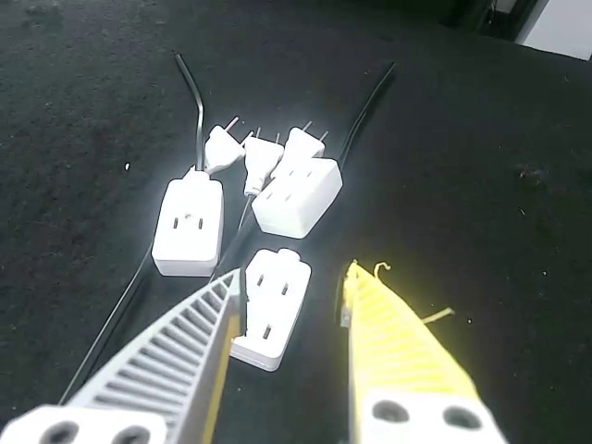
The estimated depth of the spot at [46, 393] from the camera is 17.2 centimeters.
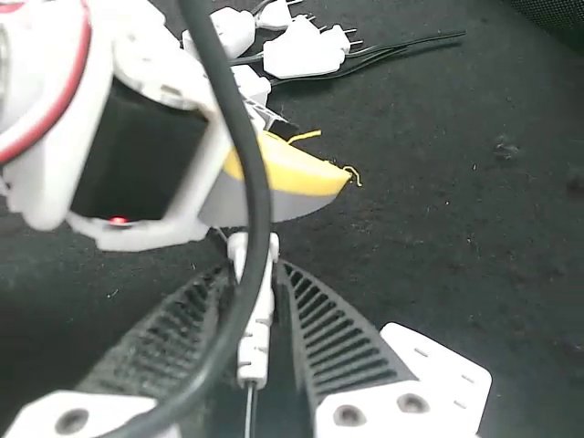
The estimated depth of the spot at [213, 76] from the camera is 7.3 centimeters.
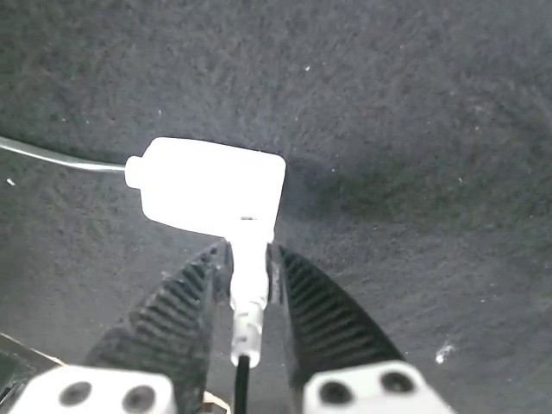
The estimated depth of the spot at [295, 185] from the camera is 14.6 centimeters.
